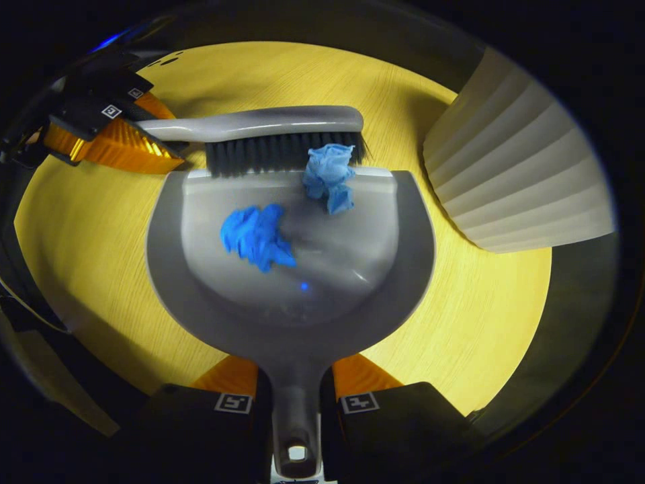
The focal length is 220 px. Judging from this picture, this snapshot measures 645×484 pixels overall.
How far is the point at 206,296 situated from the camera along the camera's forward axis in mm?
134

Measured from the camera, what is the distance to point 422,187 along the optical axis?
0.687ft

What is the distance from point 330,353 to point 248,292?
7.7cm

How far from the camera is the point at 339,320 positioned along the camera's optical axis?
0.473ft

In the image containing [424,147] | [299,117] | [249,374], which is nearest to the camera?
[249,374]

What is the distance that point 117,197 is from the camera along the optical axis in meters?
0.154

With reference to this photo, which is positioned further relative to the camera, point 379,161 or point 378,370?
point 379,161

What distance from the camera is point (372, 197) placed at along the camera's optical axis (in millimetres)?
173

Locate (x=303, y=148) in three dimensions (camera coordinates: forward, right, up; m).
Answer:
(0.153, -0.013, 0.082)

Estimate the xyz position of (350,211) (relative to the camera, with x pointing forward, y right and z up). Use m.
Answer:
(0.169, 0.023, 0.028)

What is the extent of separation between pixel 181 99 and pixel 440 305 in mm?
446

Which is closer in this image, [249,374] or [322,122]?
[249,374]

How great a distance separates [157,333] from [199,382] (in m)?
0.114

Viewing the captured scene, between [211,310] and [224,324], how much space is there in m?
0.016

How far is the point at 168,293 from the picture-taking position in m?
0.105

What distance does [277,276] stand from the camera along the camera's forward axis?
15.4cm

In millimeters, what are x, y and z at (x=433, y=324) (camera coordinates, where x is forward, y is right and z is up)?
(182, 116, -92)

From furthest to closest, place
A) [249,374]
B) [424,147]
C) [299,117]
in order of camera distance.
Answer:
[424,147], [299,117], [249,374]

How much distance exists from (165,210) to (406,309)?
0.189 metres

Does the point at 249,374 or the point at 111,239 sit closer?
the point at 249,374

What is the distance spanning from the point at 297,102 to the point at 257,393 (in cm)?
30.9

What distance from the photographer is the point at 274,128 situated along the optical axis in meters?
0.132

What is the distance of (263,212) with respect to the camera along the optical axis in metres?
0.157
